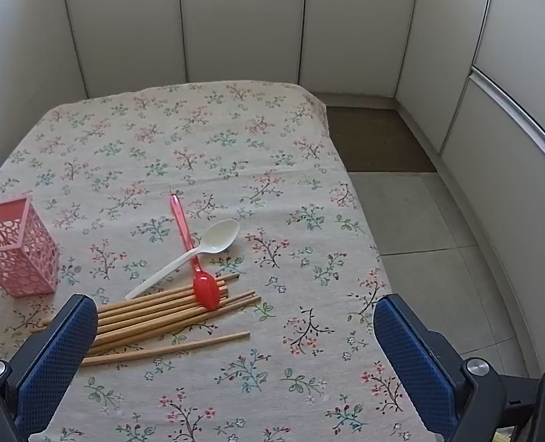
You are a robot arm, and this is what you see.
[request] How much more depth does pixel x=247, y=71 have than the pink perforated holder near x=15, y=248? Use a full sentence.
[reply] Relative to the pink perforated holder near x=15, y=248, pixel x=247, y=71 is further back by 83 centimetres.
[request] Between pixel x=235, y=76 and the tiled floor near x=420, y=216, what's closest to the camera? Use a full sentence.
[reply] Of pixel x=235, y=76 and the tiled floor near x=420, y=216, the camera is closer to the tiled floor near x=420, y=216.
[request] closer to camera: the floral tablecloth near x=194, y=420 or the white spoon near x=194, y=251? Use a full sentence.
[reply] Depth-wise, of the floral tablecloth near x=194, y=420 and the white spoon near x=194, y=251, the nearer is the floral tablecloth.
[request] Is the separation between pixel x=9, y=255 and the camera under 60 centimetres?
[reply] yes
